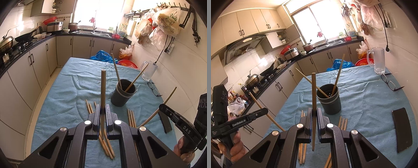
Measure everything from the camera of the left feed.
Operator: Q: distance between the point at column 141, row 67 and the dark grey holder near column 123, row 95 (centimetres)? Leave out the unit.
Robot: 39.9
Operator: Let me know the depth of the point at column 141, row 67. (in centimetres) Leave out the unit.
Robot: 56.3
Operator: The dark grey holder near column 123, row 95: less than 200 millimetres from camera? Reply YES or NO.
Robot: NO
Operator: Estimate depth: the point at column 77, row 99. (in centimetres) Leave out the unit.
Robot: 32.7
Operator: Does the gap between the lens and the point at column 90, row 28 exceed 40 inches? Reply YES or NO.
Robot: YES
